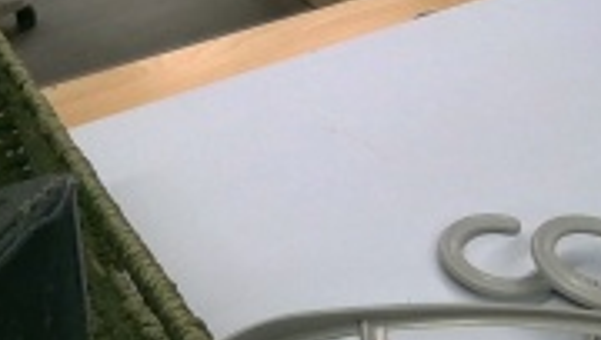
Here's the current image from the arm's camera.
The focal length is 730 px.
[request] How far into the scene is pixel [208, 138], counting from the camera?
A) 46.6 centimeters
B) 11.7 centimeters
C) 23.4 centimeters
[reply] A)
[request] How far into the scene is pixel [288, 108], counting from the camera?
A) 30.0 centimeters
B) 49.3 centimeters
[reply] B)
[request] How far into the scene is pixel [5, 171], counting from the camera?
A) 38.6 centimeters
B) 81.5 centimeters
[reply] A)
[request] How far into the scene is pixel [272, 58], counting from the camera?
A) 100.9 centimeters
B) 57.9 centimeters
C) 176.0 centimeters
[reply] B)
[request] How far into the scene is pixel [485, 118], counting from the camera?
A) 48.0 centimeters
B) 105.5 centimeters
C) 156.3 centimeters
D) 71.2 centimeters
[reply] A)
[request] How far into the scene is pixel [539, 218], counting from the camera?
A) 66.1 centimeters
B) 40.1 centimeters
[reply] B)
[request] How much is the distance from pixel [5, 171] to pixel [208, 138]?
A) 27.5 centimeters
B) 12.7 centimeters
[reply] B)
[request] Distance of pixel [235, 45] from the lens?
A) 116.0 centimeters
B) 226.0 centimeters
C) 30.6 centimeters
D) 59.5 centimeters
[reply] D)
